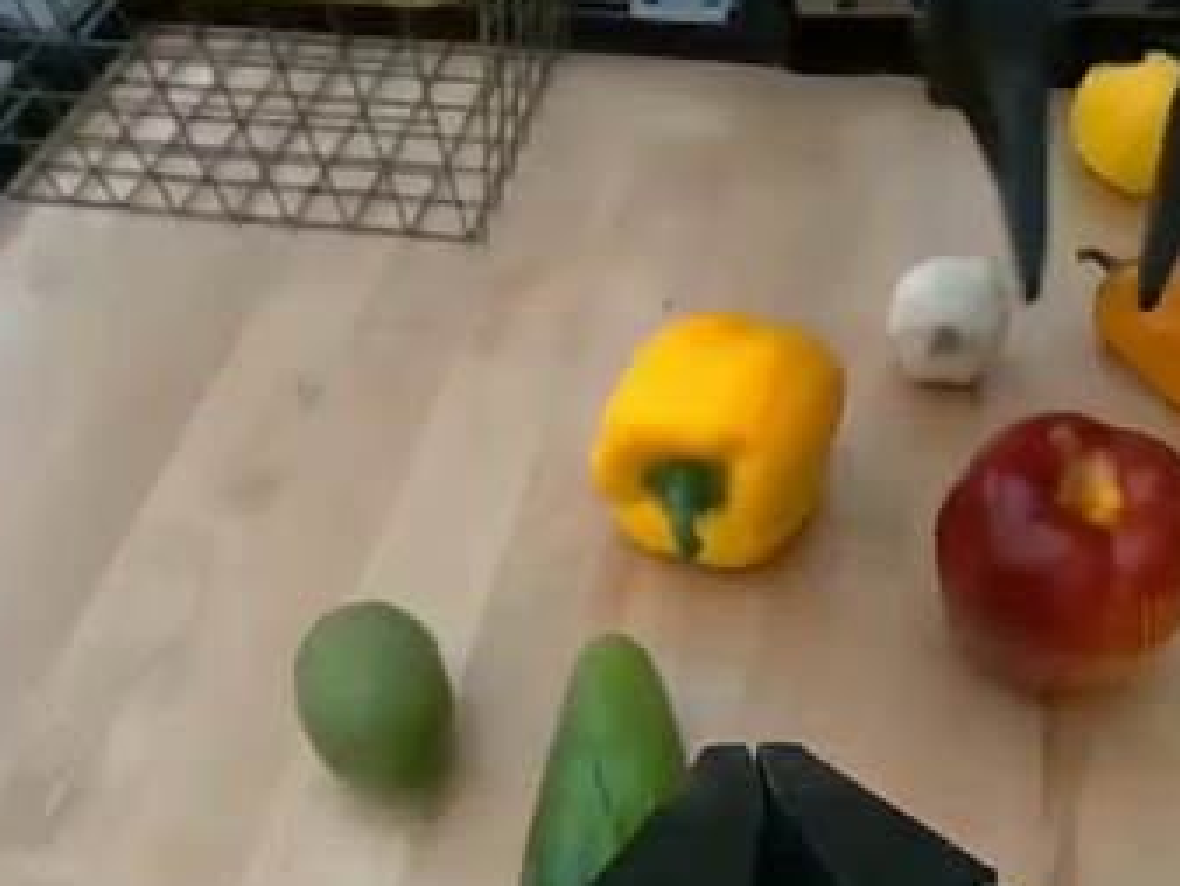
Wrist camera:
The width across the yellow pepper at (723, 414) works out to 7 cm.
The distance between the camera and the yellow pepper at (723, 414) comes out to 35 cm.
